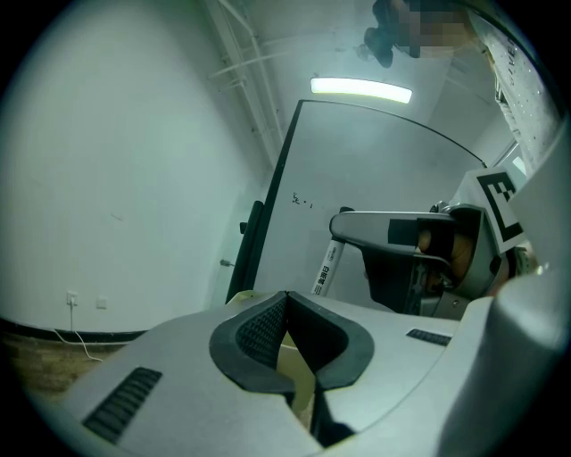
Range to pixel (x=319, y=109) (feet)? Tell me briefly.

Approximately 1.4 feet.

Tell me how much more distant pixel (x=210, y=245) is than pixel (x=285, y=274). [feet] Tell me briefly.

Around 4.8 feet, I think.

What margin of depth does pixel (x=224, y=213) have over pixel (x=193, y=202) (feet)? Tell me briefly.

Approximately 1.8 feet.

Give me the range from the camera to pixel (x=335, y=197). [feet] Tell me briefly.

Close to 0.9 feet.

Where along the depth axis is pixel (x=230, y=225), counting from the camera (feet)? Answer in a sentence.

Its depth is about 6.8 feet.

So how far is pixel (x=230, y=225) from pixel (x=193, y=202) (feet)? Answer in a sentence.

The distance is about 2.6 feet.

